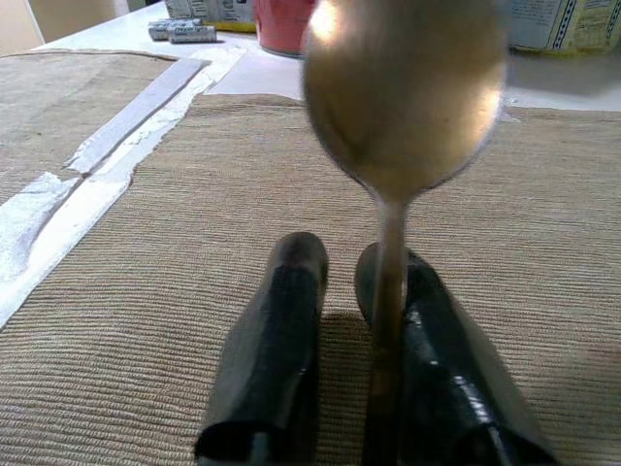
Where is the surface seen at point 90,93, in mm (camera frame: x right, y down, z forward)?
(-140, -86, 248)

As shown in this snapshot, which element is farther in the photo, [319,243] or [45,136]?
[45,136]

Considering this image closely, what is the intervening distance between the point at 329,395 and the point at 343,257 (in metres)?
0.049

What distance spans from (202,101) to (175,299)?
16.2 centimetres

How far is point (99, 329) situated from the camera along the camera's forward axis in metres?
0.102

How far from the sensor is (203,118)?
8.46 inches

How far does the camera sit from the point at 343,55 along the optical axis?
0.278ft

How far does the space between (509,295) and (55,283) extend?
0.435 feet

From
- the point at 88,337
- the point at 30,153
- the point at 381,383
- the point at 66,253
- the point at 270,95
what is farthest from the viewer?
the point at 270,95

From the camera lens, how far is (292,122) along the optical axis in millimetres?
208

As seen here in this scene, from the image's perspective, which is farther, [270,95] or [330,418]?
[270,95]

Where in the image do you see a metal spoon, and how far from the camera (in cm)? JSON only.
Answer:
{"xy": [406, 96], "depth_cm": 8.5}

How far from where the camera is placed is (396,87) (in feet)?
0.278

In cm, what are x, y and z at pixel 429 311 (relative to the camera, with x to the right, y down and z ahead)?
(2.2, 1.5, 7.1)

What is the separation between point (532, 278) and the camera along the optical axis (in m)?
0.115

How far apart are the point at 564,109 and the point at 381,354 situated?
0.719ft

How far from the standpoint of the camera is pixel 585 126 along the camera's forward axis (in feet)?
0.662

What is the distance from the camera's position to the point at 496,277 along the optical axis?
0.116 m
